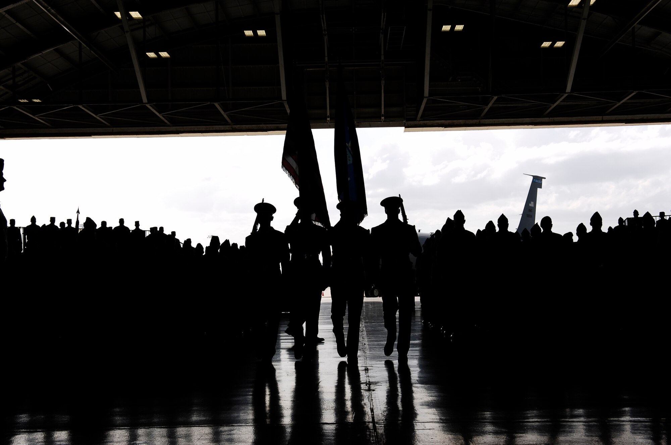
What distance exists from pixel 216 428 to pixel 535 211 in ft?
111

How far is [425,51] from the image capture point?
17.0 metres

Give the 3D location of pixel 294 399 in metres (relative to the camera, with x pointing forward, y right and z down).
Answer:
(4.72, -0.31, 1.35)

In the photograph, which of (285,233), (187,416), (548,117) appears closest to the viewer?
(187,416)

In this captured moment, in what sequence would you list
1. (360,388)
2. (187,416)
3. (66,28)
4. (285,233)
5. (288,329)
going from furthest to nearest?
(66,28) → (288,329) → (285,233) → (360,388) → (187,416)

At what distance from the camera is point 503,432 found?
11.7 ft

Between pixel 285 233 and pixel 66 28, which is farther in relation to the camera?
pixel 66 28

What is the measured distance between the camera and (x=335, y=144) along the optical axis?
31.7 feet

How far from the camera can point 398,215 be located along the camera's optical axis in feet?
22.9

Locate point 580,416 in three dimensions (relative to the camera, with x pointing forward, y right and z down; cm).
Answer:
(400, 159, 126)

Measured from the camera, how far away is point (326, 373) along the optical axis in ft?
20.2

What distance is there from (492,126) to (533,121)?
1410 mm

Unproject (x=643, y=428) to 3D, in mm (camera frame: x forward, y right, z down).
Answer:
(3646, 1816, 1214)

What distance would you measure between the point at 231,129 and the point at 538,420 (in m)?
19.2

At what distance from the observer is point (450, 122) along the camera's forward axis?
21.9 metres

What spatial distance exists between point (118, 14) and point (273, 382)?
15273mm

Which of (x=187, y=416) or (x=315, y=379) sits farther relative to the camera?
(x=315, y=379)

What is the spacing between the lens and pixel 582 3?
1695cm

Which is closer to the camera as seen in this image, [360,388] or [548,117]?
[360,388]

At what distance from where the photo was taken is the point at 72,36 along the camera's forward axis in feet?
58.1

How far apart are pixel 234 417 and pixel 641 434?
8.15 feet

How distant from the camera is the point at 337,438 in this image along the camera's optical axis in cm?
347

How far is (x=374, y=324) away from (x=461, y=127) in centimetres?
1186
